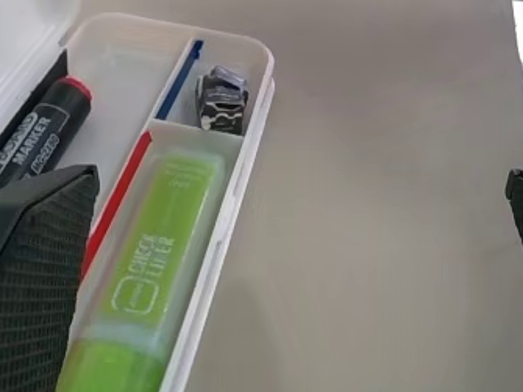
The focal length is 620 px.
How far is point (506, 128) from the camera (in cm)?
25.4
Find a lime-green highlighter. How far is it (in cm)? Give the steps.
Location: (117, 359)
Endpoints: (95, 311), (175, 339)
Span in pixels = √((175 − 95)² + (339 − 311)²) = 85 px
Real span ≈ 2.3 cm
Depth = focal length × real span ÷ span in pixels = 620 × 2.3 ÷ 85 = 16.8 cm
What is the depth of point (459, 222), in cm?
21.8
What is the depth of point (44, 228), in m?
0.08
